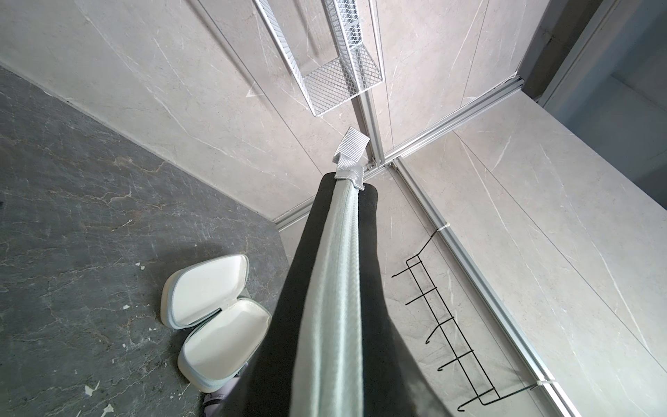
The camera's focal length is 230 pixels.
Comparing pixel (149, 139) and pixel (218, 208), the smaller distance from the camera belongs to pixel (149, 139).
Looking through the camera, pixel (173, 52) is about 0.348 metres away.
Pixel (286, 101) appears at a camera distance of 0.495 metres.
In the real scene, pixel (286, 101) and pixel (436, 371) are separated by 0.711 metres, point to point.
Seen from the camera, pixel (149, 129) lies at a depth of 0.412 metres.
